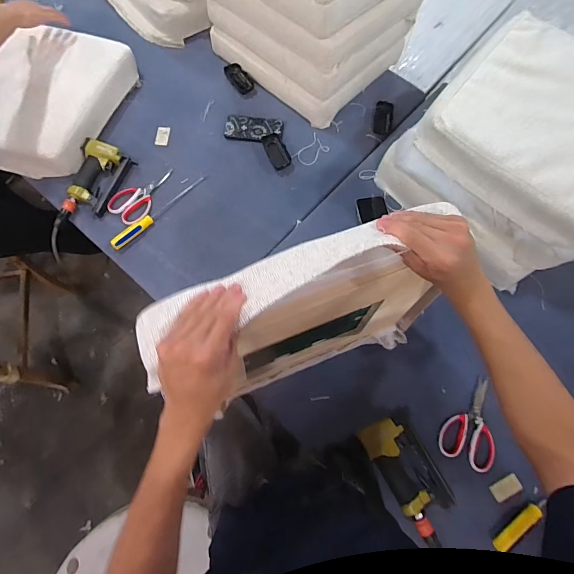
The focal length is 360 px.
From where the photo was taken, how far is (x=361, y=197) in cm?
97.9

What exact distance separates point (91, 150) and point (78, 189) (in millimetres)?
128

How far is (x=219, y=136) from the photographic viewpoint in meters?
1.04

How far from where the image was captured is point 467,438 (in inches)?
29.84

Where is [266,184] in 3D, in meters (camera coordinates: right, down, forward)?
(-0.055, -0.280, 0.991)

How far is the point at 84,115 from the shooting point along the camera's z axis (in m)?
0.95

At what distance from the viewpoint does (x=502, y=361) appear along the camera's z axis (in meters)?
0.42

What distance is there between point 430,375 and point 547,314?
33.7 centimetres

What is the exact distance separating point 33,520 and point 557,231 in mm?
1919

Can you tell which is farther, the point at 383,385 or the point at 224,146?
the point at 224,146

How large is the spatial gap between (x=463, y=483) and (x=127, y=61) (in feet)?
4.42

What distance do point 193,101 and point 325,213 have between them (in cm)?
52.7

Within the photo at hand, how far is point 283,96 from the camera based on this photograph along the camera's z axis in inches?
42.22

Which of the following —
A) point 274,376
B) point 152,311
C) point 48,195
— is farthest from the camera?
point 48,195

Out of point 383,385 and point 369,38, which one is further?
point 369,38

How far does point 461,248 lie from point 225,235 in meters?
0.66

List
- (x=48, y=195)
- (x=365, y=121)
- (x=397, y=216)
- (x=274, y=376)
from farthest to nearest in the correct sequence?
(x=365, y=121)
(x=48, y=195)
(x=274, y=376)
(x=397, y=216)

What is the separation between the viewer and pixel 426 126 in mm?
806

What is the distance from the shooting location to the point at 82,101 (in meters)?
0.95

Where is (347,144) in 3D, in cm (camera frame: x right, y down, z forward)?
(17.5, -41.7, 105.6)

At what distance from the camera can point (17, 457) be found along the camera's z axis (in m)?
1.44

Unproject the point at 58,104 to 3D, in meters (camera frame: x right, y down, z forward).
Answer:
(-0.594, -0.475, 0.940)

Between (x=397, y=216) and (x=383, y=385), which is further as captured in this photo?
(x=383, y=385)
